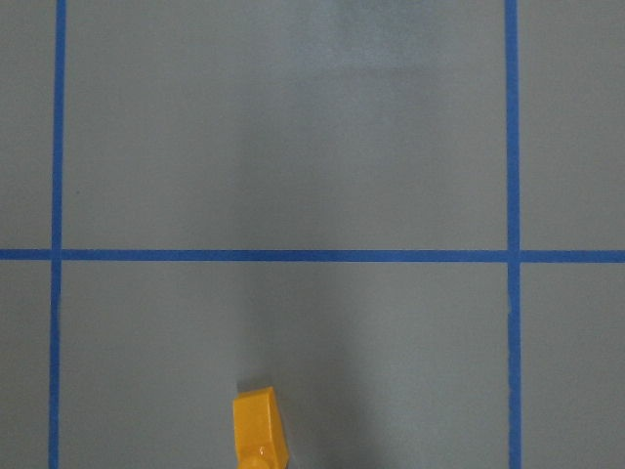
From the camera, how far is the spot at pixel (450,95)? Report lengths in centimeters.
37.5
Range to the spot at pixel (193,243)? Report lengths in centimeters.
39.7
How far does the spot at pixel (236,121) lie from the point of view of this shot? Report lengths in centimeters.
39.4
Distance of the spot at pixel (570,387) from the lens? Report lengths in centimeters.
36.2
Please give distance of the spot at pixel (570,387) from the spot at pixel (316,379). Report lengths in centimeters.
20.5
